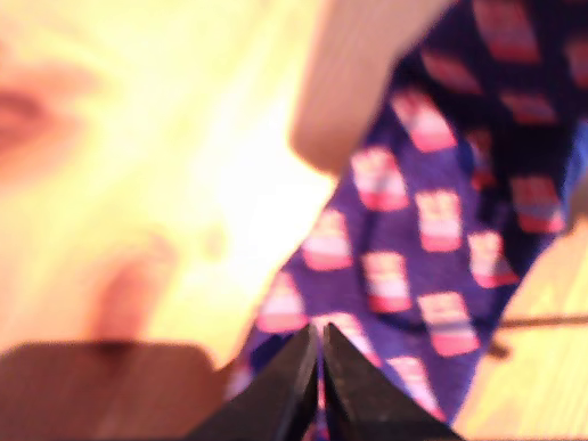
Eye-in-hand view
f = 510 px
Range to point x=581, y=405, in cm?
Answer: Depth: 20.2 cm.
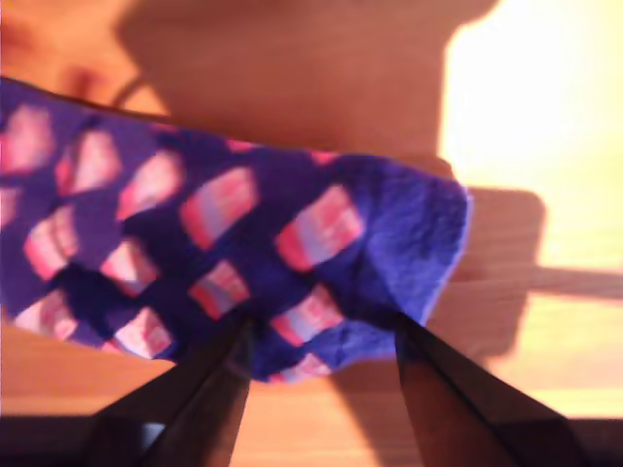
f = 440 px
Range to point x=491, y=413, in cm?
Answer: Depth: 8.0 cm.
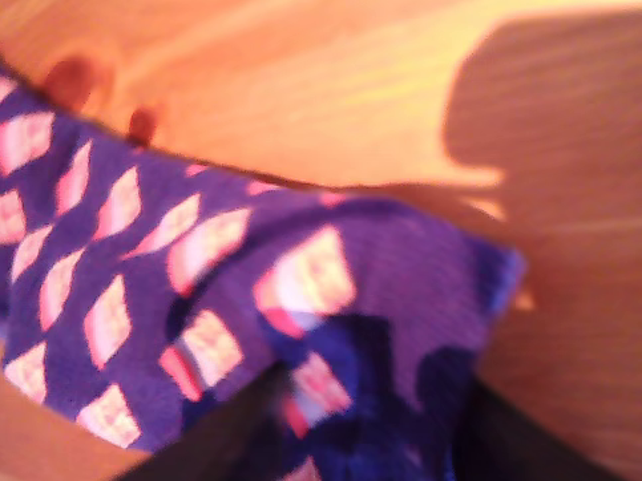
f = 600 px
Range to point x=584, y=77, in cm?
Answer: Depth: 10.9 cm.
